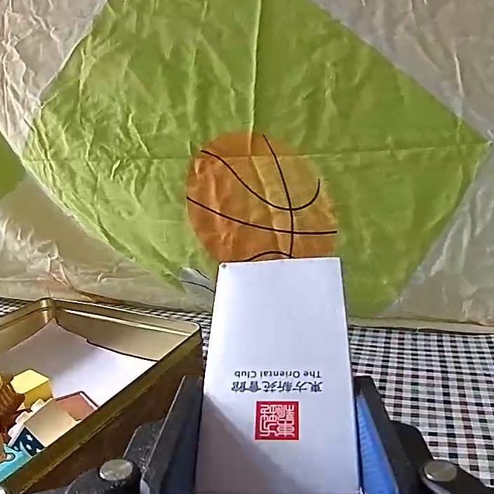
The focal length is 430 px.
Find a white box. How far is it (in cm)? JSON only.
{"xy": [278, 450], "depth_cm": 9.8}
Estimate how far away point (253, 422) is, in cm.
10.3
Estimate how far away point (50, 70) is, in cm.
41.3
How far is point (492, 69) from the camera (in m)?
0.35
